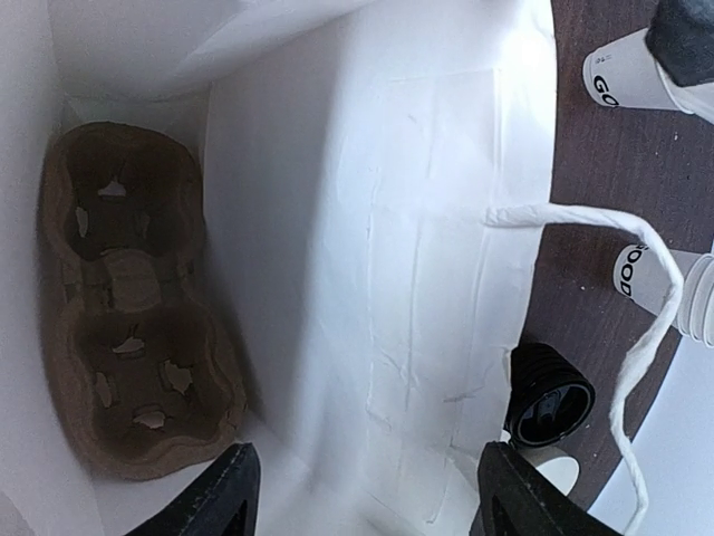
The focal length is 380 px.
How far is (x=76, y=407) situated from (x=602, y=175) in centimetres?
48.1

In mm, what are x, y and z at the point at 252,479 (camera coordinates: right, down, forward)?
(-31, 60, 91)

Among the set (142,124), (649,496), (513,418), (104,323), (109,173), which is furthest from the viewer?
(649,496)

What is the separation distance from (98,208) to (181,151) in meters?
0.074

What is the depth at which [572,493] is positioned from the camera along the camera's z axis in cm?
48.0

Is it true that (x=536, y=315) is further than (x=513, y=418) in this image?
Yes

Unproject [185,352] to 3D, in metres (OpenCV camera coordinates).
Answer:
(-0.111, 0.055, 0.216)

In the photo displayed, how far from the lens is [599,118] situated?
0.328 m

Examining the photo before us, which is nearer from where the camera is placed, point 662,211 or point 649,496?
point 662,211

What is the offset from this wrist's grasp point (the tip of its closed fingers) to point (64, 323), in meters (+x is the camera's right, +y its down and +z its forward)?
(-0.156, -0.025, 0.060)

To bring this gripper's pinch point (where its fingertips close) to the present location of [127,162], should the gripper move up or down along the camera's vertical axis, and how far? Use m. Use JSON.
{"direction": "up", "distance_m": 0.126}

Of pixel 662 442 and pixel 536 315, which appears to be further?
pixel 662 442

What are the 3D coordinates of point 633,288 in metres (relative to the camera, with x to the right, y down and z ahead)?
(0.298, 0.026, 0.343)

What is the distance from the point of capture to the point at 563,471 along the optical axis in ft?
1.223

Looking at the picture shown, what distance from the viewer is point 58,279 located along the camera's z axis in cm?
15.8

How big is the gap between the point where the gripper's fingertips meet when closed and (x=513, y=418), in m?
0.263

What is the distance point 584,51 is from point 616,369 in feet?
1.304

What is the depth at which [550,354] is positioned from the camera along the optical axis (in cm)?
33.5

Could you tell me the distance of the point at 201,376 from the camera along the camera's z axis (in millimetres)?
210

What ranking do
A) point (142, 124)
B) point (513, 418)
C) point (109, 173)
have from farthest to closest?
1. point (513, 418)
2. point (142, 124)
3. point (109, 173)

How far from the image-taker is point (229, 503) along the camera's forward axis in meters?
0.074

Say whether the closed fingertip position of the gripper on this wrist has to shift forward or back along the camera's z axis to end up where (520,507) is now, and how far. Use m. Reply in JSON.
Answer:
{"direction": "back", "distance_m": 0.023}

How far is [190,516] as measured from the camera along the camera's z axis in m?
0.058

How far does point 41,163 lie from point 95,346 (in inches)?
4.55

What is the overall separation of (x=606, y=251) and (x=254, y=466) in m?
0.418

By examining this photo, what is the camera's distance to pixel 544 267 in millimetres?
355

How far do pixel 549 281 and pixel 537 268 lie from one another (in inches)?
0.94
